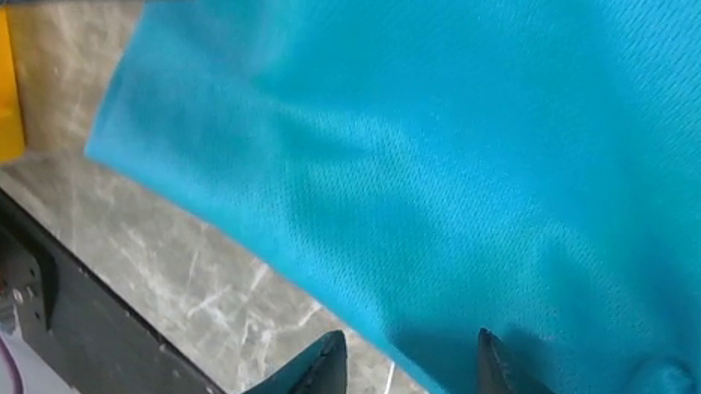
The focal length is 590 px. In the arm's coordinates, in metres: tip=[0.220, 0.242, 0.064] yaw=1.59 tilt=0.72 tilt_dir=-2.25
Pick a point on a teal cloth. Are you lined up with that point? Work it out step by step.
Teal cloth: at (596, 139)
Going straight down, the gripper lands at: (437, 325)
Gap right in the picture: about 0.035 m
Gap up in the picture: about 0.052 m
Picture right, in the arm's axes = (cos(yaw), sin(yaw)) = (cos(1.59), sin(1.59)) = (-0.019, 1.000)
Picture up, in the arm's axes = (-sin(yaw), cos(yaw)) = (-1.000, -0.019)
Move = gap right * picture right + gap up * picture up = 0.035 * (-0.019, 1.000) + 0.052 * (-1.000, -0.019) = (-0.053, 0.034) m
Target = tip + move = (0.220, 0.242) + (-0.053, 0.034) = (0.167, 0.276) m
Distance to move = sqrt((-0.053)^2 + 0.034^2) = 0.063 m
Lined up (within 0.02 m)? 0.063 >= 0.02, so no
